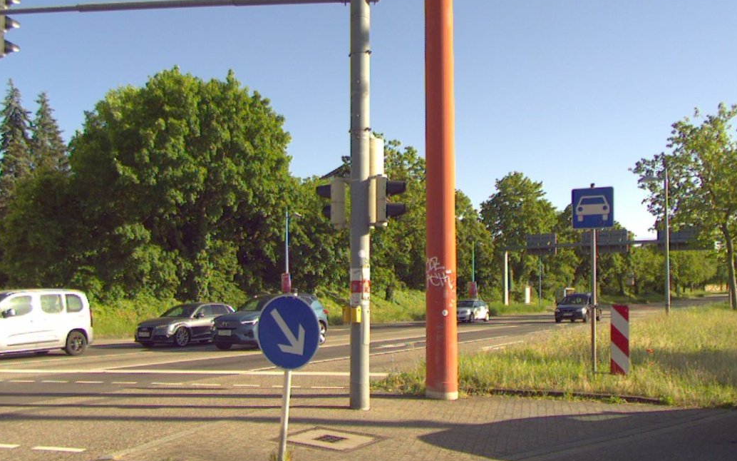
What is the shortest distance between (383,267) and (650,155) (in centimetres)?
1870

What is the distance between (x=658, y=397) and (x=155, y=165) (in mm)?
27642

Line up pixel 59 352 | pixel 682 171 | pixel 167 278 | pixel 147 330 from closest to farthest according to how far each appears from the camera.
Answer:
pixel 59 352 < pixel 147 330 < pixel 167 278 < pixel 682 171

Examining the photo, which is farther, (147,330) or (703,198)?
(703,198)

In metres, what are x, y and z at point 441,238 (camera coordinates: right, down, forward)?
(0.99, 0.12, 9.96)

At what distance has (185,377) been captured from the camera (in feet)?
39.3

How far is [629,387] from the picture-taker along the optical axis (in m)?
10.1

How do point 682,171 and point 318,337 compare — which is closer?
point 318,337

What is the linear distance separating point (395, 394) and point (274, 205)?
28146 mm

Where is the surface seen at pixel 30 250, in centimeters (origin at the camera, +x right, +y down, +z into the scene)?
(-1662, 93, 3307)

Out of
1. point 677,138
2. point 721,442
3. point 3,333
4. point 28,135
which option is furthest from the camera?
point 28,135

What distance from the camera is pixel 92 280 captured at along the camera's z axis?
32.9 metres

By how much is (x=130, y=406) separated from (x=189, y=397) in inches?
38.4

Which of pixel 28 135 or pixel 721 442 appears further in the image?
pixel 28 135

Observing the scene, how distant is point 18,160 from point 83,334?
4778 centimetres

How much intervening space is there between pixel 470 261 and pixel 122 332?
4550 centimetres

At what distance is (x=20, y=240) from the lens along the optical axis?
32.8m

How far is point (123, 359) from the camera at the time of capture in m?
16.1

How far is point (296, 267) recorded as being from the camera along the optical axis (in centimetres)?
4932

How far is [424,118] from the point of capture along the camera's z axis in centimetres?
1011

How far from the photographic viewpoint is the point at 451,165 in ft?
33.0

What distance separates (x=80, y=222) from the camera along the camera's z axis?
3487 centimetres

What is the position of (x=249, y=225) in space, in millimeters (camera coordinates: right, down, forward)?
(-8236, -331, 47797)
